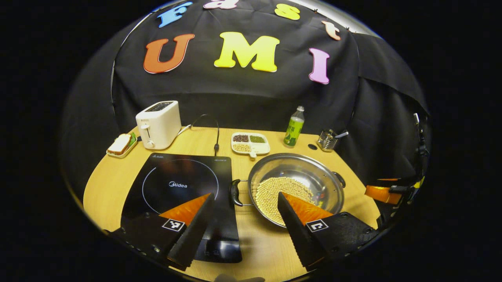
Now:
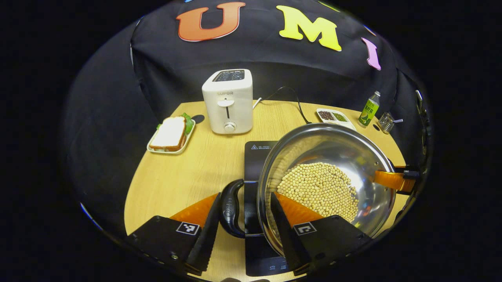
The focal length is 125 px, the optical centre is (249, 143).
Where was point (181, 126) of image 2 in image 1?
[127, 140]
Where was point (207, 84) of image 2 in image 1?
[140, 113]
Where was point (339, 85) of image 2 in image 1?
[273, 109]
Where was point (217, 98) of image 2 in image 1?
[141, 123]
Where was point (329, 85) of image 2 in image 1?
[261, 110]
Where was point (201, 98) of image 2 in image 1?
hidden
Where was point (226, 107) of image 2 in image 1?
[146, 129]
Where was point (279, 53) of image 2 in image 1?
[209, 84]
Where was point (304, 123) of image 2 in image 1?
[213, 144]
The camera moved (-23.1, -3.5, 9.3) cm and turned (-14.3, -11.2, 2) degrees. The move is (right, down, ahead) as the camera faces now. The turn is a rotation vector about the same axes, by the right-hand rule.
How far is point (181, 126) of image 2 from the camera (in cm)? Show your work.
Match in image 1: (127, 140)
Lens distortion: too large to triangulate
Depth ≈ 29.4 cm
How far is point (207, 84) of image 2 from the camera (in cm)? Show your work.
Match in image 1: (140, 113)
Lens distortion: too large to triangulate
Depth ≈ 23.5 cm
